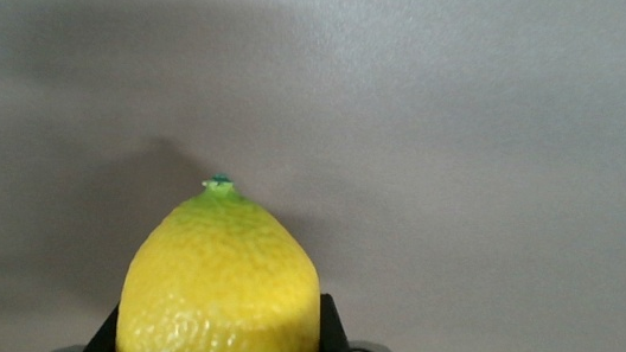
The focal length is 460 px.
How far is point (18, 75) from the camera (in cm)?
17.2
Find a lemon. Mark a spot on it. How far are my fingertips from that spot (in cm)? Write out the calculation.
Where the fingertips would meet: at (226, 313), depth ≈ 16.4 cm
Lemon: at (218, 322), depth ≈ 10.6 cm
Ahead = object depth - fingertip depth = 10.6 - 16.4 = -5.8 cm
Right of the fingertips ≈ 0.2 cm
Down from the fingertips ≈ -1.9 cm
Distance = √(ahead² + right² + down²) = √((-5.8)² + 0.2² + (-1.9)²) = 6.1 cm
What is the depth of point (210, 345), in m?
0.104
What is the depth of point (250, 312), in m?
0.108
